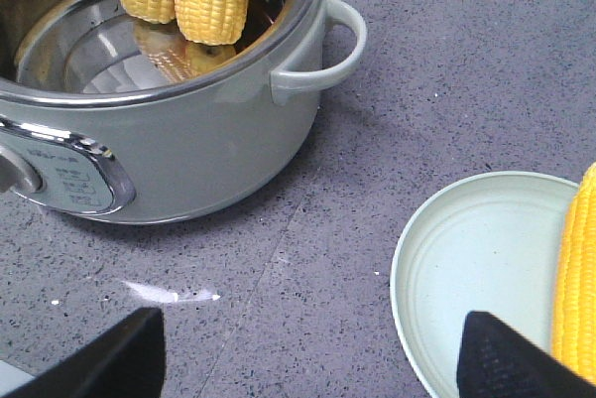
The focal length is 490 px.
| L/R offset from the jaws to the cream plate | Right by 0.118 m. |
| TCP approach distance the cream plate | 0.223 m. |
